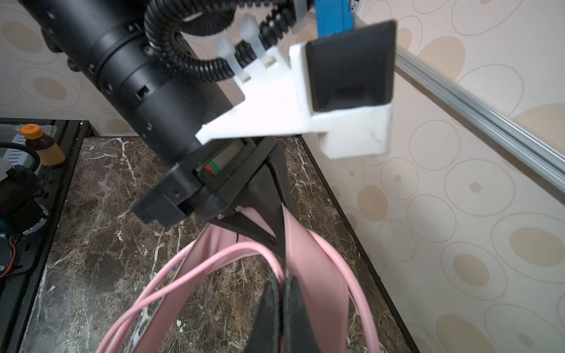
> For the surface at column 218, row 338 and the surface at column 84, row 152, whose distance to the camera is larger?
surface at column 84, row 152
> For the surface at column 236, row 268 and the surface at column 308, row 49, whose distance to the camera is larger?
surface at column 236, row 268
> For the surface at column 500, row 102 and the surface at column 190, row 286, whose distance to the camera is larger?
surface at column 500, row 102
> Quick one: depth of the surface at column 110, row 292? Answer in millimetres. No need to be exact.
380
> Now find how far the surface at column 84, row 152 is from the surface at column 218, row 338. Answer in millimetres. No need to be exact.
561
